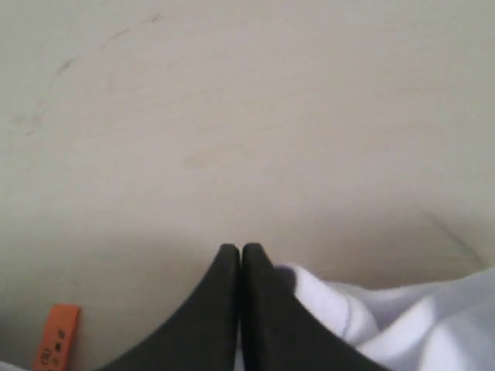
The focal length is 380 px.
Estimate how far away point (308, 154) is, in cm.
13.0
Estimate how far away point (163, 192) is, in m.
0.15
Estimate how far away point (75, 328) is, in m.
0.15
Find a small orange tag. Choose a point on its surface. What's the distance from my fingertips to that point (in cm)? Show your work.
Where the fingertips would meet: at (244, 270), depth ≈ 12.0 cm
Small orange tag: at (55, 336), depth ≈ 14.9 cm
Ahead = object depth − fingertip depth = 14.9 − 12.0 = 2.9 cm
Right of the fingertips ≈ -7.3 cm
Down from the fingertips ≈ 3.3 cm
Straight-line distance = √(ahead² + right² + down²) = √(2.9² + (-7.3)² + 3.3²) = 8.5 cm
